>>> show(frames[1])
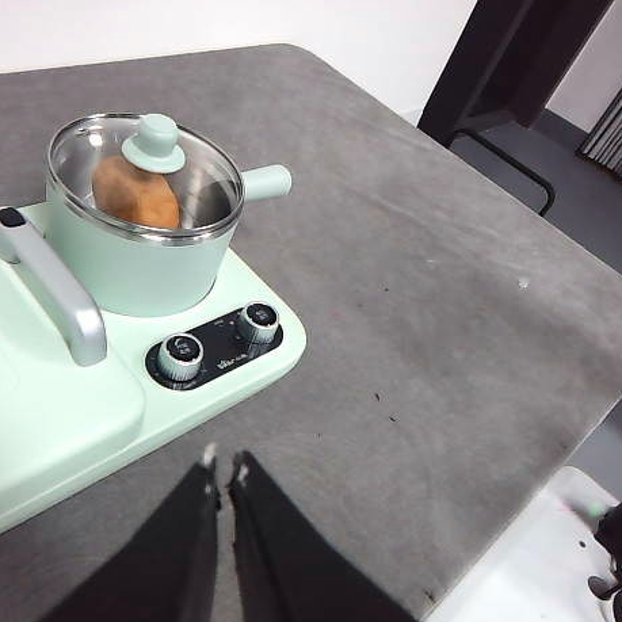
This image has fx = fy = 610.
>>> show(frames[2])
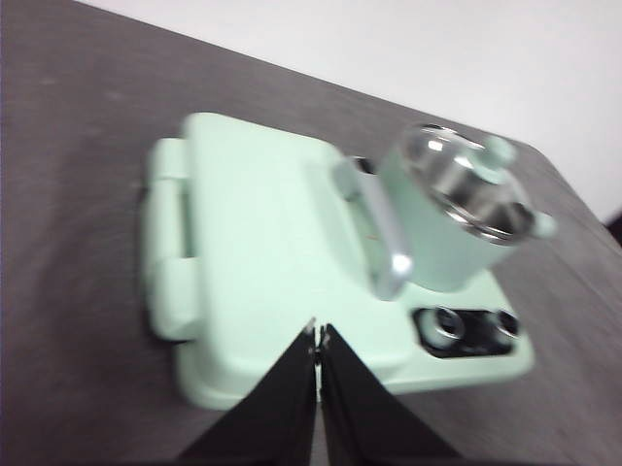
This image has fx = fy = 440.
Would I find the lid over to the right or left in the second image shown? Right.
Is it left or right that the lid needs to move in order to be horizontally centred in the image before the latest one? Right.
